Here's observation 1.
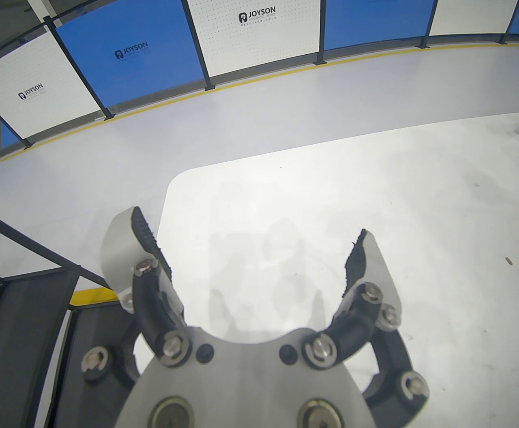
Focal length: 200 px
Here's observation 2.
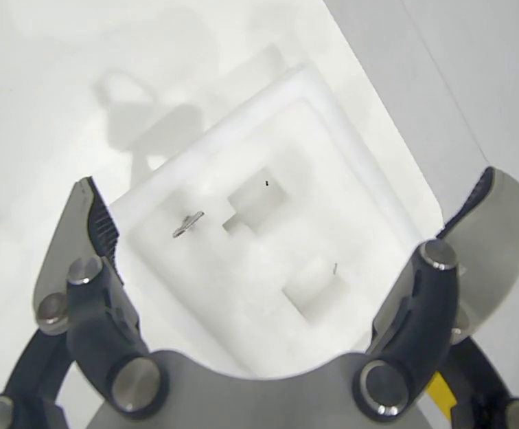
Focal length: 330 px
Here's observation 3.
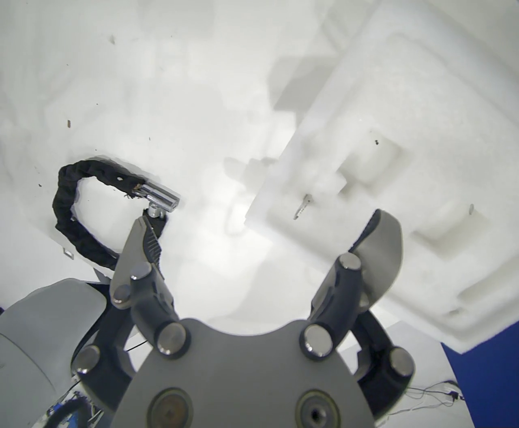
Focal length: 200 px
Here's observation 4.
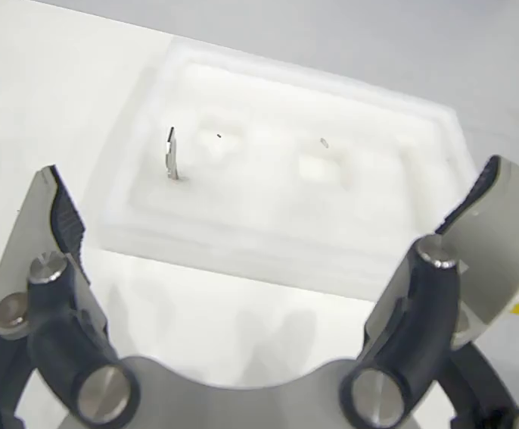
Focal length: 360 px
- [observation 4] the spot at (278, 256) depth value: 0.25 meters
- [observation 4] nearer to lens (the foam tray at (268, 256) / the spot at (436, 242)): The spot at (436, 242)
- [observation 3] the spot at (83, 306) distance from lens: 0.46 meters
